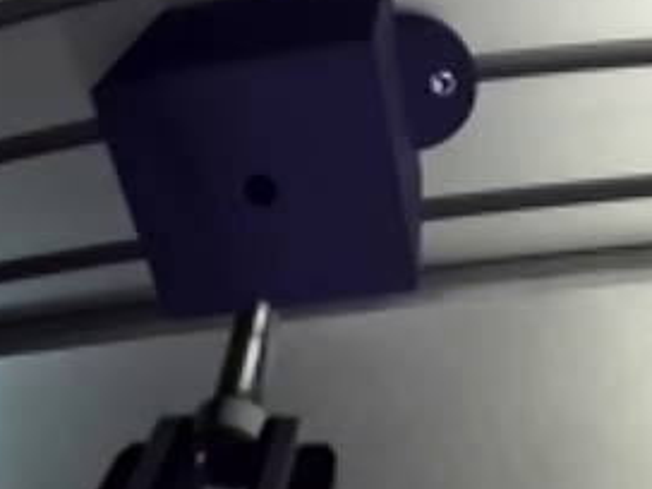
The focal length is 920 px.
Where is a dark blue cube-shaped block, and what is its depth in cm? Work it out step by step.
Pixel: (250, 113)
Endpoints: (120, 173), (405, 129)
Size in pixels = √((405 - 120)² + (173 - 129)²) = 288 px
Real size ≈ 7.6 cm
Depth = focal length × real size / size in pixels = 920 × 7.6 / 288 = 24.3 cm
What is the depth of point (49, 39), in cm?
28.0
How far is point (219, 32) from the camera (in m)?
0.240
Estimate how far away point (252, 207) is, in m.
0.240
